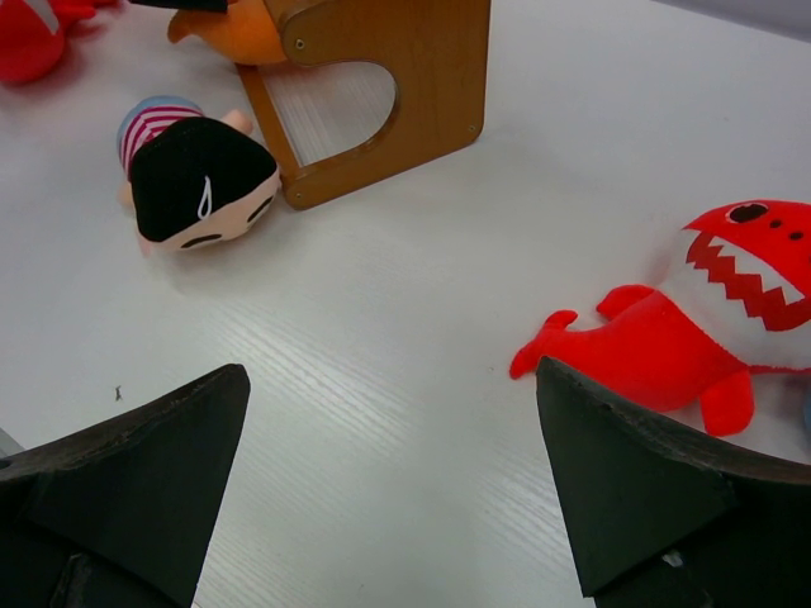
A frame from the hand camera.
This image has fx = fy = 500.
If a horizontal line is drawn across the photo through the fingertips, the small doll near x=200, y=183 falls above it.
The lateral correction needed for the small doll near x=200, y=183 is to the left.
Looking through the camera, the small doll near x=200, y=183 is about 367 mm away.
